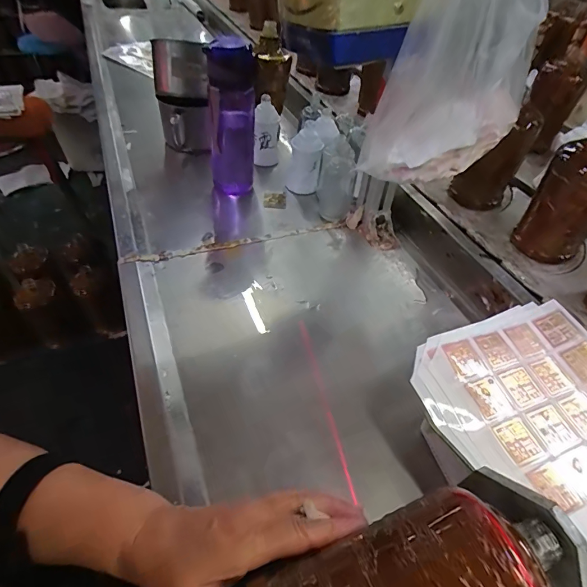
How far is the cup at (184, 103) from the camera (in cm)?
71.2
